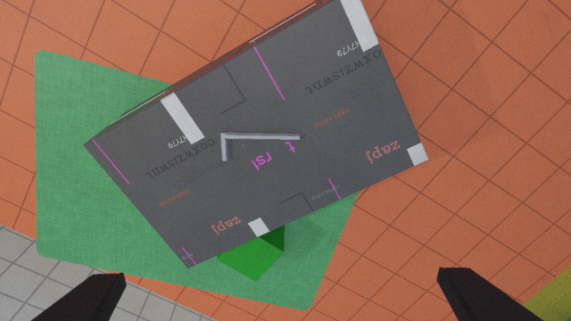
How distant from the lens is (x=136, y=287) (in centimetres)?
73.4

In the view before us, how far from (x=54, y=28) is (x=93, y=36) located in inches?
1.26

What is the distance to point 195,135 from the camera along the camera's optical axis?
10.65 inches

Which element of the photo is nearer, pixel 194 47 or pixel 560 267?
pixel 194 47

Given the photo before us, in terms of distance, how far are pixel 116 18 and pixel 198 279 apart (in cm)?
28.9

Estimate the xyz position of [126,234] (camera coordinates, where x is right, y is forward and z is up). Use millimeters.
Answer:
(-174, 405, -81)

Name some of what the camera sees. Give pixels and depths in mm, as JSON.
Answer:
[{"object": "block", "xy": [255, 254], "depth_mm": 357}, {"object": "hex key", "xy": [252, 135], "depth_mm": 266}, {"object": "box", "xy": [263, 92], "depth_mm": 256}]

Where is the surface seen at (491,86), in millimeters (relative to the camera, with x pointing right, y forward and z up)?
(186, 335, 67)

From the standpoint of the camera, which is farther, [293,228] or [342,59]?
[293,228]

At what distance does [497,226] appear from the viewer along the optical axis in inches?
15.74

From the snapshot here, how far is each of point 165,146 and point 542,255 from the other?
42.1cm

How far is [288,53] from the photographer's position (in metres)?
0.245

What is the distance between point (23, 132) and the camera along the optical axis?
35.5cm

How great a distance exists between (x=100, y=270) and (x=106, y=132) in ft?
1.825

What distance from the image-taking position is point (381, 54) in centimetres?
24.5

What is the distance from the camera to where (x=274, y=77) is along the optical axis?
0.252 m

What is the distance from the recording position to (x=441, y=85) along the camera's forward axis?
33.4cm

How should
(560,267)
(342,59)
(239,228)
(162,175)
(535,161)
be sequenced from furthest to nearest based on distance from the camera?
1. (560,267)
2. (535,161)
3. (239,228)
4. (162,175)
5. (342,59)
